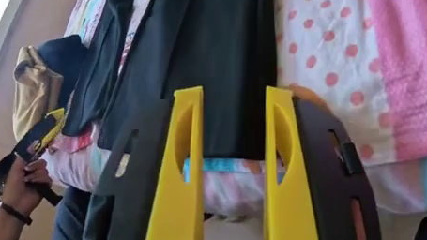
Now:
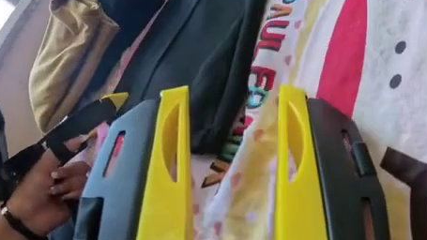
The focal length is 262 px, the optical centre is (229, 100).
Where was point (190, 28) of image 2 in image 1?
[98, 67]
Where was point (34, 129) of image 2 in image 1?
hidden
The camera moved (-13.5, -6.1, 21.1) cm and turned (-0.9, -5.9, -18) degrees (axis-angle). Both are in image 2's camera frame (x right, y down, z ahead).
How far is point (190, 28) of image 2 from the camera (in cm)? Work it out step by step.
Same point in image 1: (98, 67)
Lens distortion: too large to triangulate
Estimated depth ≈ 30.9 cm
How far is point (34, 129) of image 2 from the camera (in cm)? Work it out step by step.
Same point in image 1: hidden, so can't triangulate
Estimated depth ≈ 104.0 cm
